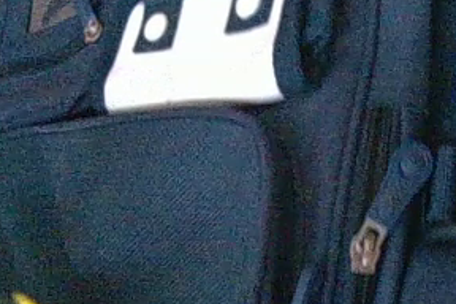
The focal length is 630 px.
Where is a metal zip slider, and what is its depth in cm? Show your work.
Location: (410, 165)
Endpoints: (357, 273), (422, 144)
Apparent size = √((422 - 357)² + (273 - 144)²) = 144 px
True size ≈ 4.6 cm
Depth = focal length × true size / apparent size = 630 × 4.6 / 144 = 20.1 cm
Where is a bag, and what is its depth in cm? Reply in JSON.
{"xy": [260, 98], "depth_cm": 23.8}
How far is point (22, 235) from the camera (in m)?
0.304
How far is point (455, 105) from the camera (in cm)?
20.5
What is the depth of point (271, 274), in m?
0.206
